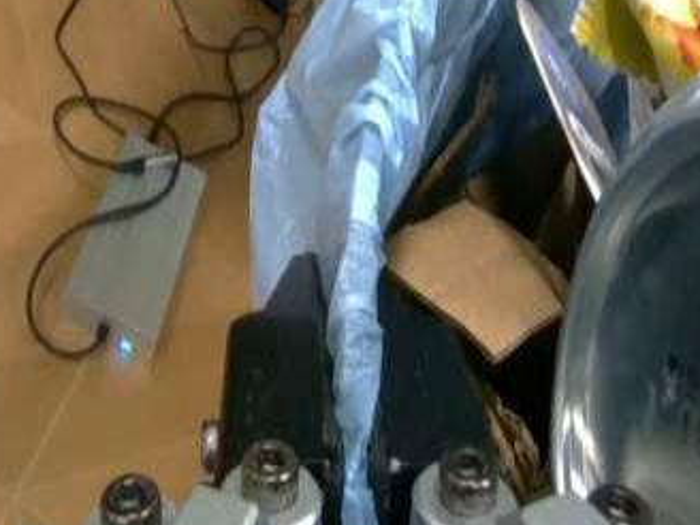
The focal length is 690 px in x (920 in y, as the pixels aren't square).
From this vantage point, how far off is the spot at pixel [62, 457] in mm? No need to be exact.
Its depth is about 829 mm.
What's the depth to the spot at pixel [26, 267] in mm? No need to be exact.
It's roughly 913 mm from the lens.
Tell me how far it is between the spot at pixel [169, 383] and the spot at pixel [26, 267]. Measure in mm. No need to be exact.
My estimate is 231 mm.
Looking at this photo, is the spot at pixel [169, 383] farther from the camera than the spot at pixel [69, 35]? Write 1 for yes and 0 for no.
0
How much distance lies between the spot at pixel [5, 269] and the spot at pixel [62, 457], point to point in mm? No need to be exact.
It's about 220 mm.
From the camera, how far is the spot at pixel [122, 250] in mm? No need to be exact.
Roughly 953 mm.
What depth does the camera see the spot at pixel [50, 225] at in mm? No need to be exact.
Roughly 958 mm.
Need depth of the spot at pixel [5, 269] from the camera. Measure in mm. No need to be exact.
It's 900 mm away.
